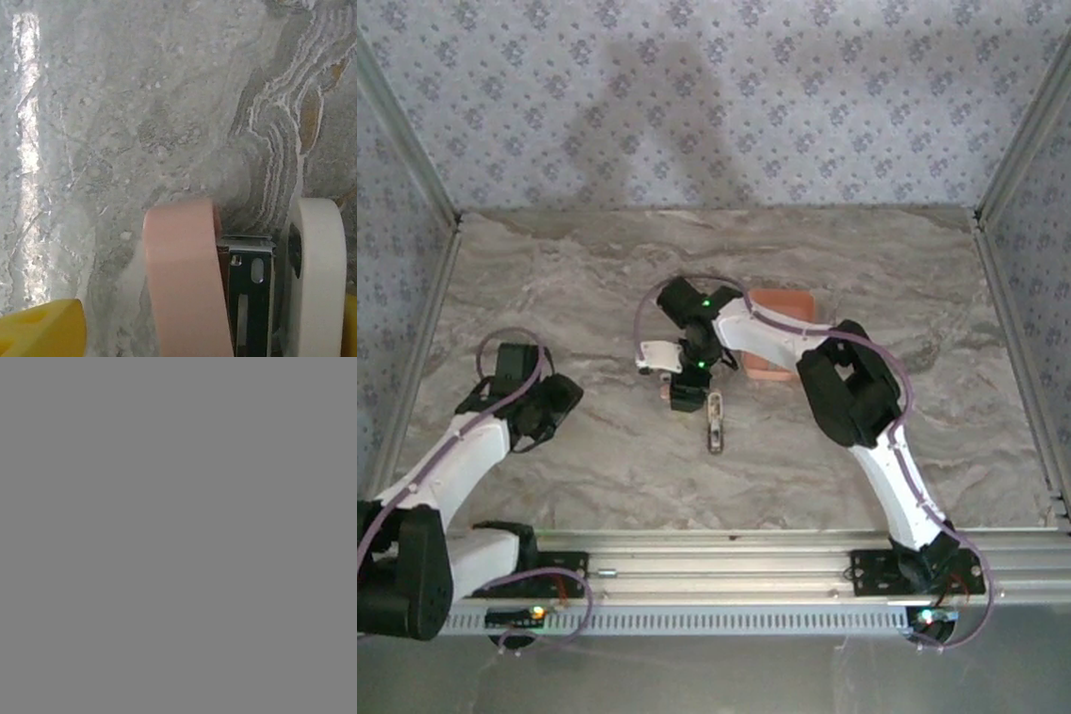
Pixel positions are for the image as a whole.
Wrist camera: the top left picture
The in-plane displacement between the gripper axis and the stapler seen at x=239, y=297 amounts to 0.8 cm to the right and 1.5 cm up.
